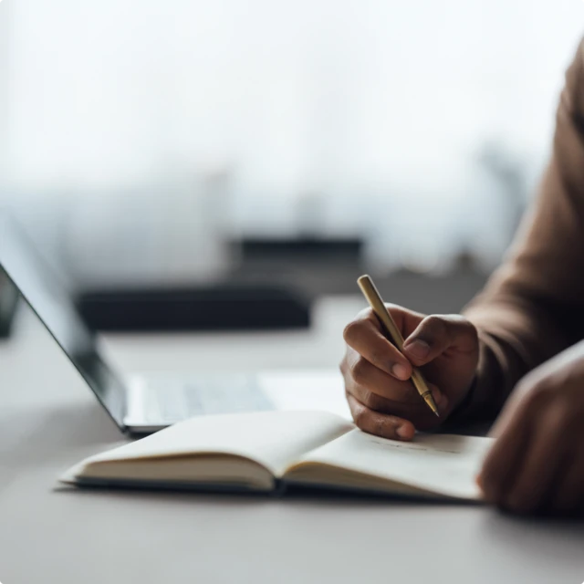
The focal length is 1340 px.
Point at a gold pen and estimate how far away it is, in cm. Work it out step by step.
Pixel: (395, 337)
Edge pixels: (362, 276), (439, 415)
Size in pixels = √((439 - 362)² + (415 - 276)²) = 159 px
Actual size ≈ 10.9 cm
Depth = focal length · actual size / size in pixels = 1340 · 10.9 / 159 = 91.9 cm
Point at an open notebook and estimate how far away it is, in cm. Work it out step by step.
Pixel: (287, 459)
Edge pixels: (61, 477), (481, 459)
Size in pixels = √((481 - 61)² + (477 - 459)²) = 420 px
Actual size ≈ 25.1 cm
Depth = focal length · actual size / size in pixels = 1340 · 25.1 / 420 = 80.1 cm
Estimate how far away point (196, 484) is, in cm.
79.0
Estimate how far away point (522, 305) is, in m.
1.24
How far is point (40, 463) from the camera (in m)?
0.88
